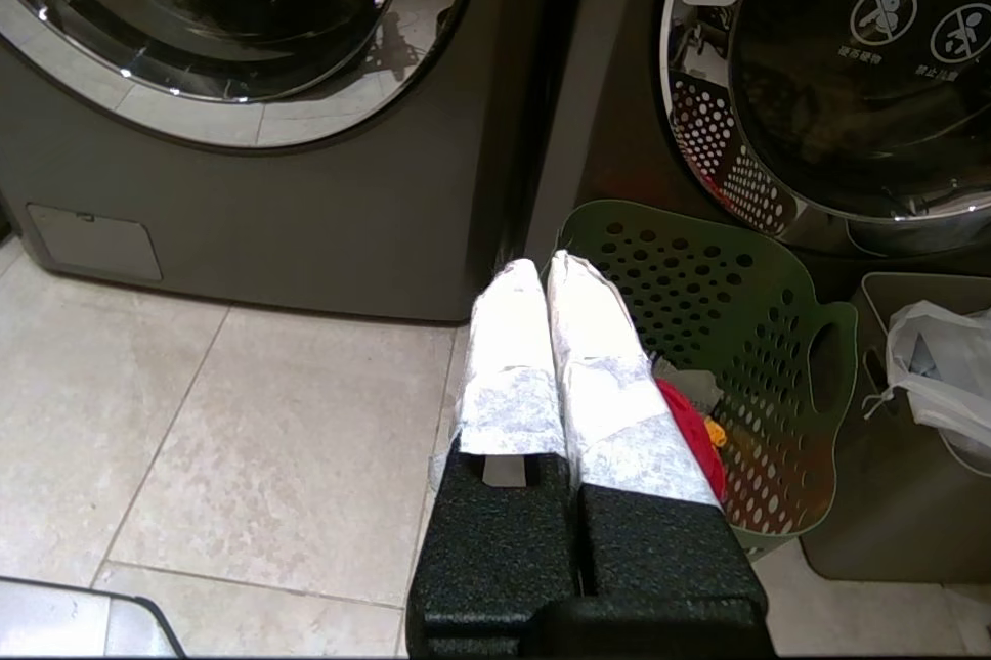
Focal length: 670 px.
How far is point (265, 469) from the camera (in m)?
0.842
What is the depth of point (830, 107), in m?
0.682
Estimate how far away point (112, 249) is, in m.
0.927
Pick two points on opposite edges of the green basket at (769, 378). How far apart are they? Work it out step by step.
Real size ~ 35.4 cm
Edge pixels: (665, 210), (835, 485)
Size in pixels = sqrt((835 - 665)**2 + (485 - 210)**2) = 323 px
